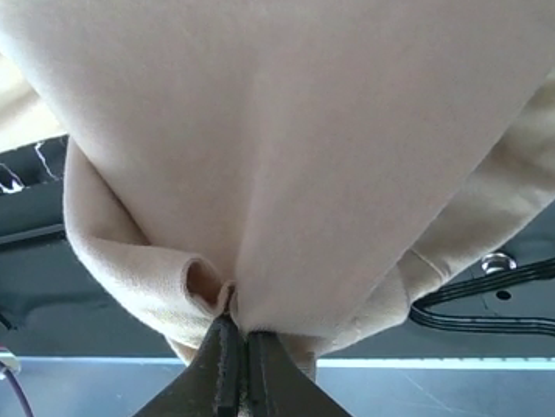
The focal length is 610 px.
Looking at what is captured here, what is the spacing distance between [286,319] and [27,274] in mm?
359

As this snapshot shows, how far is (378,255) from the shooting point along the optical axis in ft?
0.531

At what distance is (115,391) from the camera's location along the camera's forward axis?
1.762 feet

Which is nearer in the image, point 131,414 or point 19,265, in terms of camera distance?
point 19,265

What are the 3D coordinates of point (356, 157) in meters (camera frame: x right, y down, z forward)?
(0.022, -0.014, 0.169)

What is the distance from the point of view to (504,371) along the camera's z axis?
0.314 metres

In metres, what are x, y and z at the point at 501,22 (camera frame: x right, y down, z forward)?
(0.062, -0.051, 0.174)

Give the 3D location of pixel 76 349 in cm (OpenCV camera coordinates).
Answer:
(-17.0, 11.9, 50.0)

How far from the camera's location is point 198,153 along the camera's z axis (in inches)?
7.48

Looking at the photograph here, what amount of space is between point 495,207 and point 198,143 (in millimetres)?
105

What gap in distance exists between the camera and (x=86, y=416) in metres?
0.616

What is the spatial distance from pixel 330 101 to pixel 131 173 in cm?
6.4

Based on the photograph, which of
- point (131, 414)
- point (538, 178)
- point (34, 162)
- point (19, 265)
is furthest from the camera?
point (131, 414)

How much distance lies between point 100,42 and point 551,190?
160mm

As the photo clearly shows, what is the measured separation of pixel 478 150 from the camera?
17.4 centimetres

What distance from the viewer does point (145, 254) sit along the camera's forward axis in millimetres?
162

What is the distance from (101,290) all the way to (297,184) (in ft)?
0.944

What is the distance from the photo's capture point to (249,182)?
0.180 metres

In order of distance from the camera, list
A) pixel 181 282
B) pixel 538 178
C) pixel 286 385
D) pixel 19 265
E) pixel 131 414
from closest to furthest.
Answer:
pixel 286 385, pixel 181 282, pixel 538 178, pixel 19 265, pixel 131 414

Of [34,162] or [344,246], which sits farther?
[34,162]

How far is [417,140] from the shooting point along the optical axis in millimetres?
172

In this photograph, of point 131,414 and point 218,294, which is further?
point 131,414

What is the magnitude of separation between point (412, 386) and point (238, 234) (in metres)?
0.224
